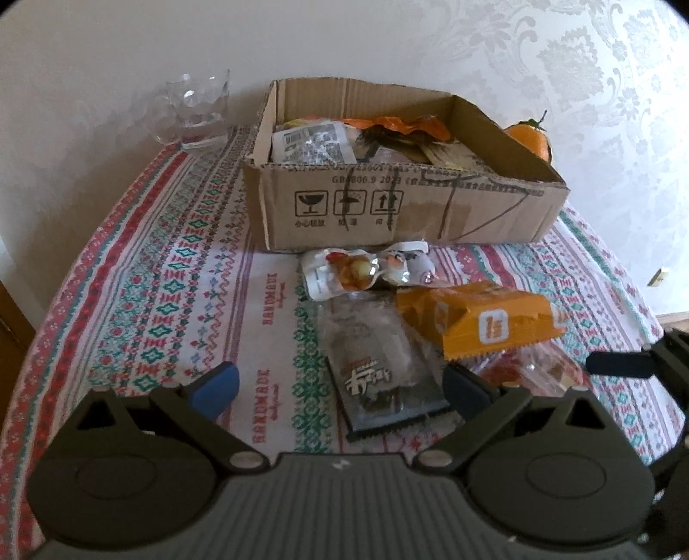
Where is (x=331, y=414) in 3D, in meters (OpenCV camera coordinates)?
(-0.005, 0.061, 0.149)

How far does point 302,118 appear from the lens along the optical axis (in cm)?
36.9

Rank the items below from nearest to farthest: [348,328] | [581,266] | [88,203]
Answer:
[348,328] < [581,266] < [88,203]

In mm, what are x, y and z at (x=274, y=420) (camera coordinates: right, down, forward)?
(-33, 64, 144)

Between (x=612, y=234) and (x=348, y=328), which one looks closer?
(x=348, y=328)

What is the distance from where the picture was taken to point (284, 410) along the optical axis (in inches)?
5.83

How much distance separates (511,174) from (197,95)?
0.373 meters

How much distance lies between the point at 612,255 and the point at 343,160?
0.337 metres

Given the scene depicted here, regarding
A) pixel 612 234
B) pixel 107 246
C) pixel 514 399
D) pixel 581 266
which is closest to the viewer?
pixel 514 399

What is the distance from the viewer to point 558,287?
9.02 inches

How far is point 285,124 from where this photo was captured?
0.323 m

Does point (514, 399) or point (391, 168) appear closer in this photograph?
point (514, 399)

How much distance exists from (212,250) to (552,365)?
0.239 m

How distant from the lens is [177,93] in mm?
297

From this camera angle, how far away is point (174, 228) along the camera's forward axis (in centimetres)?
23.5

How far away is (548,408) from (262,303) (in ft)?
0.536

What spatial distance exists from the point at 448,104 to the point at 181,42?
1.232 feet

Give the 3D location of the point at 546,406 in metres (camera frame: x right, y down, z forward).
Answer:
(0.060, 0.034, 0.075)

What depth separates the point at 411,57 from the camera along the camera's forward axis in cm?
33.5

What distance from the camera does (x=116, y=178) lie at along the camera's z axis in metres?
0.410

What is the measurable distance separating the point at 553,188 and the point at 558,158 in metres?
0.359

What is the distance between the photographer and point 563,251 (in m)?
0.270

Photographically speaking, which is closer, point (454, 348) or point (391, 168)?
point (454, 348)
